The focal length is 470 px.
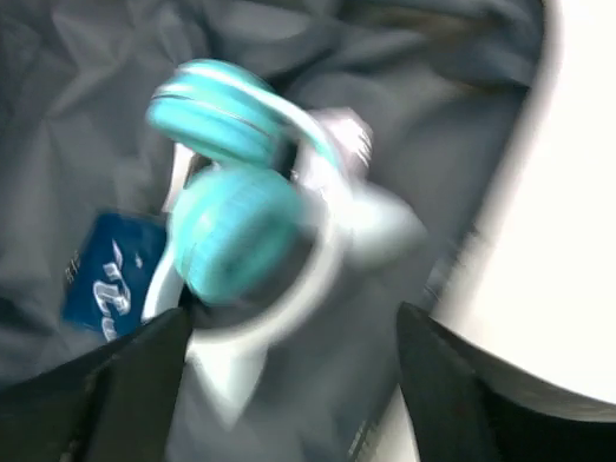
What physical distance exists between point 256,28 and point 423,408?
298mm

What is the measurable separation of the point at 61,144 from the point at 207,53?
0.535 ft

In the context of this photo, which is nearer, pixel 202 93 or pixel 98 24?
pixel 202 93

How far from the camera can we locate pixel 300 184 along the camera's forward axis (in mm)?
308

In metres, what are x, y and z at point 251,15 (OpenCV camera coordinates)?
(-0.040, -0.152, 0.335)

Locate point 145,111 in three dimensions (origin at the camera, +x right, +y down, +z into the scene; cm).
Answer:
(-13.0, -9.6, 37.8)

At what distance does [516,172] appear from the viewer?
301mm

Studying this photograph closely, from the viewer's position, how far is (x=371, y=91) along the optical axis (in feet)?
1.034

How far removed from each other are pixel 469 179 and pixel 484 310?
0.344ft

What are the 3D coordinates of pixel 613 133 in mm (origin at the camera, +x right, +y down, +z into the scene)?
(186, -59, 285)

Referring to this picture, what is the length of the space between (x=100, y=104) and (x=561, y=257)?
1.233 ft

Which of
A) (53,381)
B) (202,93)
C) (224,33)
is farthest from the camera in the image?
(224,33)

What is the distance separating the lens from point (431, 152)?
0.284 meters

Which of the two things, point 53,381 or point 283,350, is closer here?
point 53,381

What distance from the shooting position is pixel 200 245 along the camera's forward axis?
0.829 ft

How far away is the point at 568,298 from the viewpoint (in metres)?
0.281

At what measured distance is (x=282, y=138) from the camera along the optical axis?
293mm

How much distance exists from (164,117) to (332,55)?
0.119m

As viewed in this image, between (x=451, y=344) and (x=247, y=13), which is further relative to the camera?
(x=247, y=13)

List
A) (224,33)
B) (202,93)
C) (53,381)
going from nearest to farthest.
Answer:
(53,381) → (202,93) → (224,33)

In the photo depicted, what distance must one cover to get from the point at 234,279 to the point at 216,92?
0.109 meters

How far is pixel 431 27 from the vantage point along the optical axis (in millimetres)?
270

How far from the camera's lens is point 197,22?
355 mm
